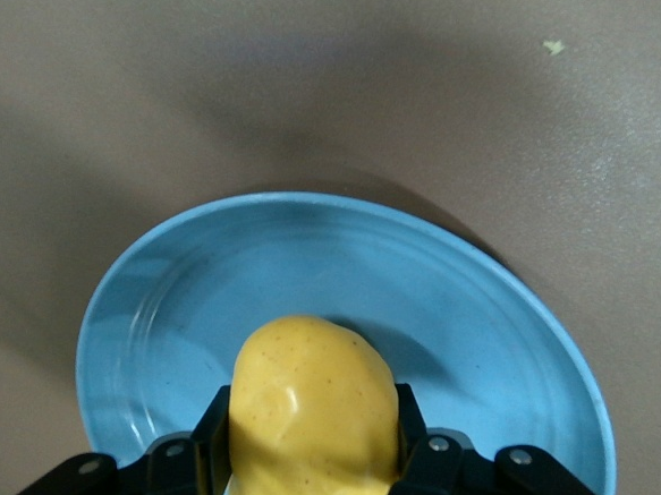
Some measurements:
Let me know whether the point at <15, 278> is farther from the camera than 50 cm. no
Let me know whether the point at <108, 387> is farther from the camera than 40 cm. no
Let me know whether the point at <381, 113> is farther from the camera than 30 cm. no
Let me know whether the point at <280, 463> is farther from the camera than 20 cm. no
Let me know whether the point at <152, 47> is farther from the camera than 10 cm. yes
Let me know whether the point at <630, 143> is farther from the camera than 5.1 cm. yes
